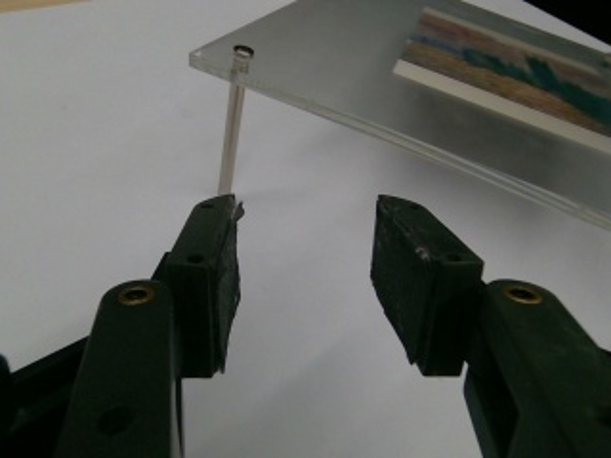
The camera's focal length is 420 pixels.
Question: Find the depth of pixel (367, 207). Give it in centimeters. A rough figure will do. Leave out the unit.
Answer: 22

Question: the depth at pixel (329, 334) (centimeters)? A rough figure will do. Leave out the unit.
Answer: 17

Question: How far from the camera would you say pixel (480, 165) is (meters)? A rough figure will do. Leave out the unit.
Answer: 0.14

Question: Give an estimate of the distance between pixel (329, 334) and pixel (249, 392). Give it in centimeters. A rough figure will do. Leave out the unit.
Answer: 4

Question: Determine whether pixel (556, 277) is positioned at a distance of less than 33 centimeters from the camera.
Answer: yep

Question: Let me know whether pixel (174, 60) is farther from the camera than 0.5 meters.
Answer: nope

